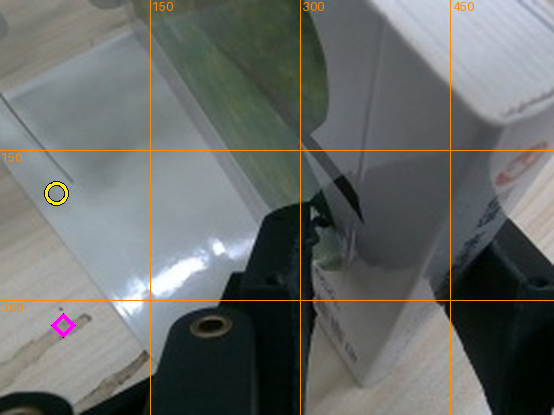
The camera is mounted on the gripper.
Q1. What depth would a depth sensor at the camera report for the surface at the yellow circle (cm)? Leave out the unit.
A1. 19.3

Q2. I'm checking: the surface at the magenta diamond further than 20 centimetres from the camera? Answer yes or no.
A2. no

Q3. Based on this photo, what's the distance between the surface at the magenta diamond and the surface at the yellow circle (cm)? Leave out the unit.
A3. 5.0

